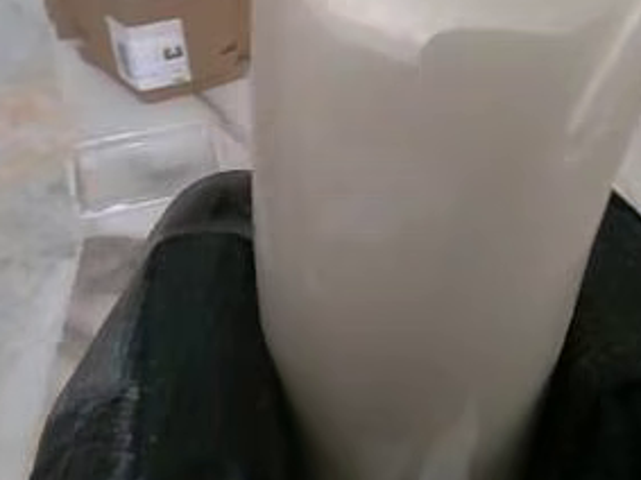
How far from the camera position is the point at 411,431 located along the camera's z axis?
0.063 meters

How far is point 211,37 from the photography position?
100.6 cm

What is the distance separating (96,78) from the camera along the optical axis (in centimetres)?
108.7

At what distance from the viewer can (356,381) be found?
61 mm

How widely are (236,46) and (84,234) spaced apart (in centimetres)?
27.1

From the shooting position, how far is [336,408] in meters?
0.063

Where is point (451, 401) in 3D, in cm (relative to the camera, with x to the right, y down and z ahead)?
(0.9, 1.1, 6.1)

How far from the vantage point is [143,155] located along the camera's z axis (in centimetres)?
101.4

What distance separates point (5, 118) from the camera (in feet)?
3.444

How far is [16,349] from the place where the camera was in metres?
0.879

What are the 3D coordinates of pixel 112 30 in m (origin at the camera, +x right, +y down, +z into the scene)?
(-0.227, -0.228, 0.985)
